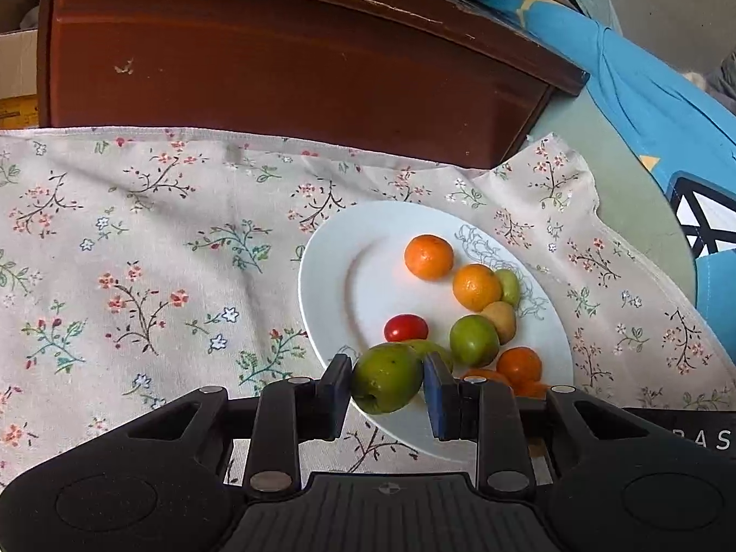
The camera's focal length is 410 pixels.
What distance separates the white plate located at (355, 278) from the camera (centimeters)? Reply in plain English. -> The white plate located at (355, 278) has a depth from the camera of 26 centimeters.
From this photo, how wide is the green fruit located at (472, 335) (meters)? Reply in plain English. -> In reality, the green fruit located at (472, 335) is 0.03 meters wide.
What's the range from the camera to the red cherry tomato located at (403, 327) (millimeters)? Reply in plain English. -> The estimated depth of the red cherry tomato located at (403, 327) from the camera is 225 millimeters.
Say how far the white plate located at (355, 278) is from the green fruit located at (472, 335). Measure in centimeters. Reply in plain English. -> The white plate located at (355, 278) and the green fruit located at (472, 335) sit about 8 centimeters from each other.
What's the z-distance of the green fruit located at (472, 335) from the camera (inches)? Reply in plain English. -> From where the picture was taken, the green fruit located at (472, 335) is about 9 inches away.
